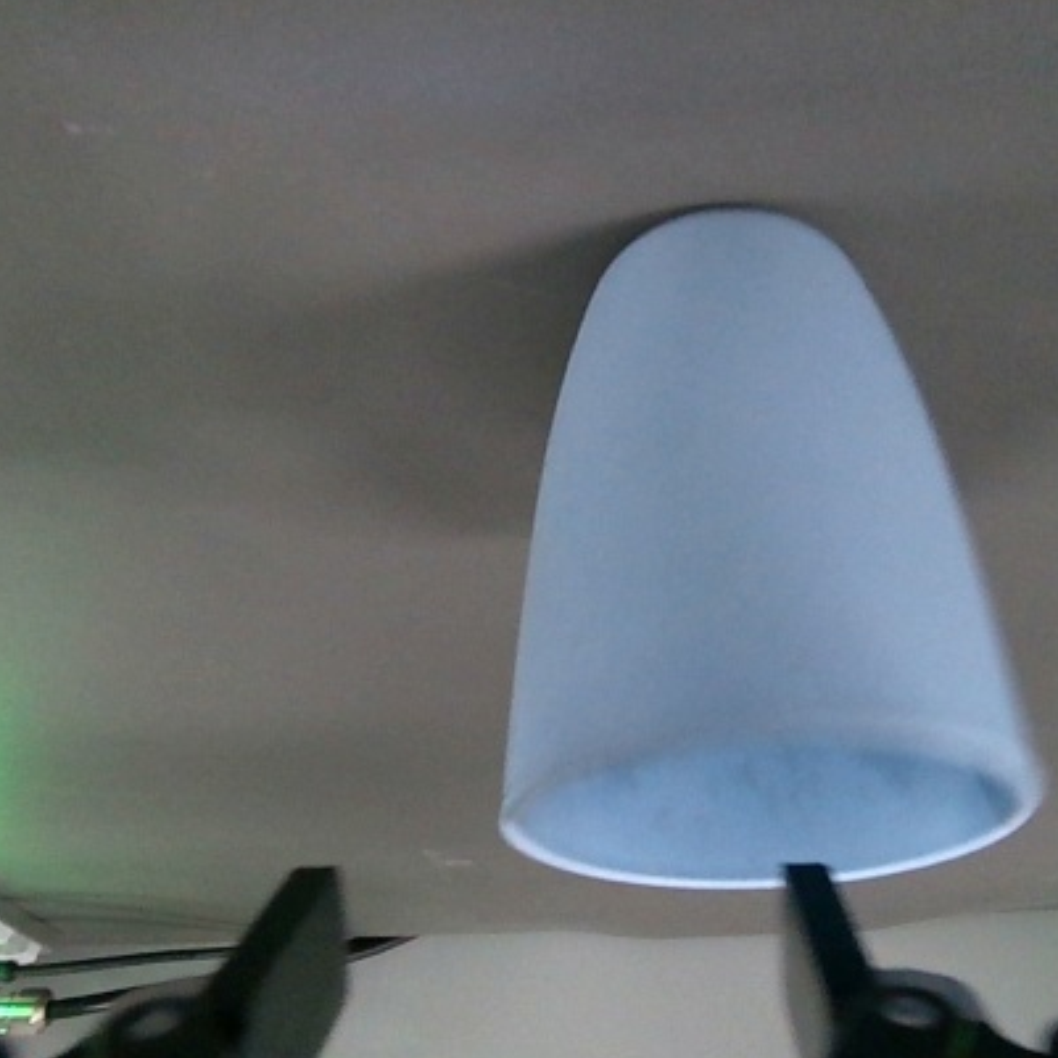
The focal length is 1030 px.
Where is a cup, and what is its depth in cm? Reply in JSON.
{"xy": [758, 581], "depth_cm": 13.0}
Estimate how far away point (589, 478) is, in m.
0.155
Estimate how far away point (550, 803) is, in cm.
14.9
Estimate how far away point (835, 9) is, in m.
0.153
